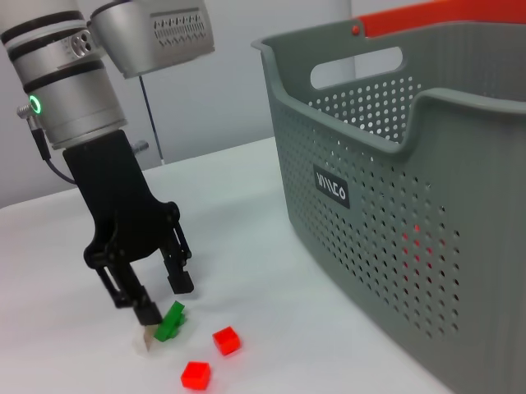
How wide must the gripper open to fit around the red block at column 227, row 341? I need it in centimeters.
approximately 1.7 cm
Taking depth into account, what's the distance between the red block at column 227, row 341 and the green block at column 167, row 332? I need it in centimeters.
approximately 5.8 cm
